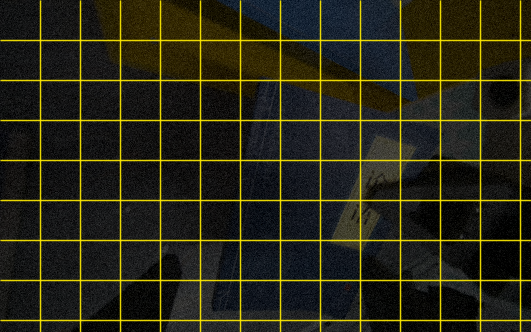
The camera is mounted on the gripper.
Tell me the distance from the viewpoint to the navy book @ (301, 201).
14.3 centimeters
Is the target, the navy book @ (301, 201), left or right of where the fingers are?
right
